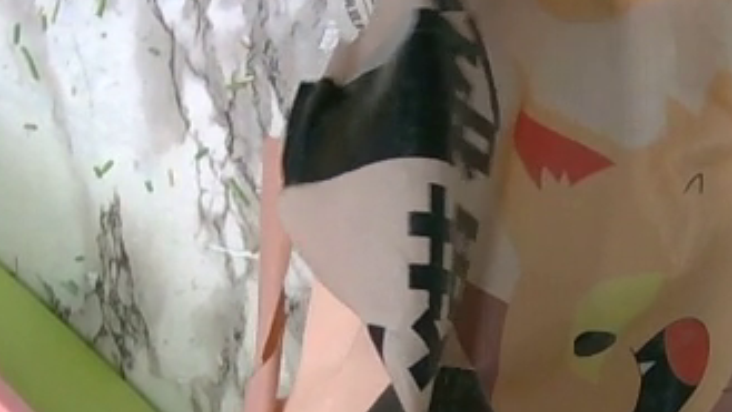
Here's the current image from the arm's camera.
Q: Say whether the printed litter pouch is less than 0.8 inches from the pincer tips.
A) Yes
B) No
A: B
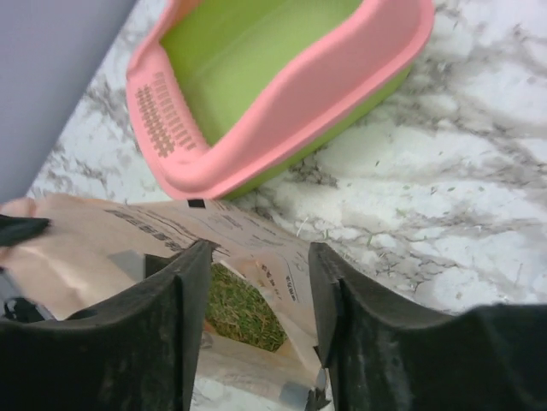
Q: Say whether the litter box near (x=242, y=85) is less than 39 inches from the pincer tips.
A) No
B) Yes
A: B
